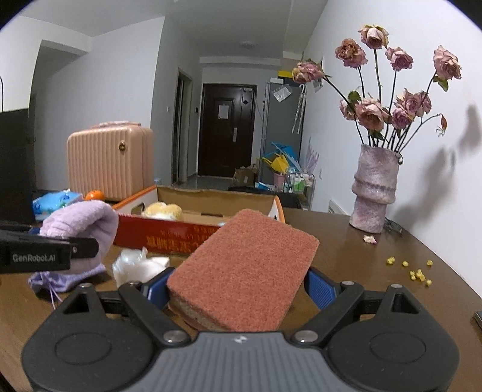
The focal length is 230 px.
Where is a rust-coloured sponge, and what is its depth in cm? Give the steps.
Location: (244, 271)
Opposite edges: (192, 253), (294, 300)
Span in the image = sqrt((294 - 192)^2 + (300 - 253)^2) = 112 px
True span: about 6.3 cm
Depth = focal length * true span / span in the image = 230 * 6.3 / 112 = 12.9 cm
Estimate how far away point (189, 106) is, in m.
3.84
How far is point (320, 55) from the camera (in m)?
1.85
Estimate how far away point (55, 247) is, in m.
0.11
